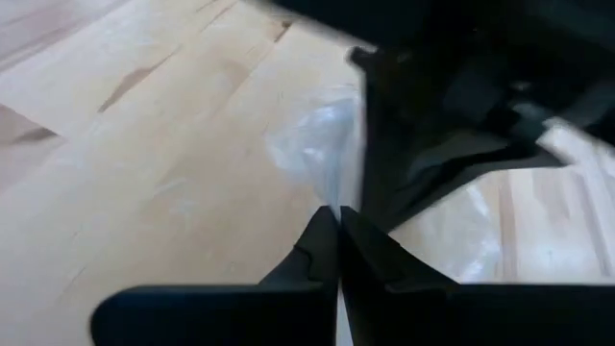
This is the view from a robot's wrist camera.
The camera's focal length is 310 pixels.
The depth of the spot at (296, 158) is 19.3cm.
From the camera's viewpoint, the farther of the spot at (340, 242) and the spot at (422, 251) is the spot at (422, 251).
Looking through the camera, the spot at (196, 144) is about 16.9cm away.
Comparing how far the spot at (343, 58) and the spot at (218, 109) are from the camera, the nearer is the spot at (218, 109).
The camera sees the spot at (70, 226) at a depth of 12.7cm.
